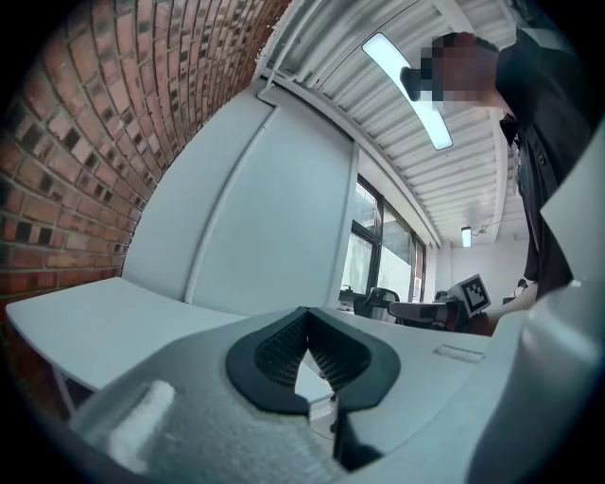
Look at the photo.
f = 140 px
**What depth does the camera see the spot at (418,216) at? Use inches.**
The spot at (418,216) has a depth from the camera of 96.1 in.

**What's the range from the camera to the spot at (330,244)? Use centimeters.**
The spot at (330,244) appears at a camera distance of 112.1 cm.

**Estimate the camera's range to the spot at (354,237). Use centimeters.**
Relative to the camera, the spot at (354,237) sits at a depth of 180.8 cm.

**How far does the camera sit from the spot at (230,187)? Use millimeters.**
Looking through the camera, the spot at (230,187) is about 752 mm away.

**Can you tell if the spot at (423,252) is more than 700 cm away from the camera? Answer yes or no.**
no

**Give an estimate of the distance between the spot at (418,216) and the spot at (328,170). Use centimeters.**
The distance from the spot at (418,216) to the spot at (328,170) is 243.1 cm.

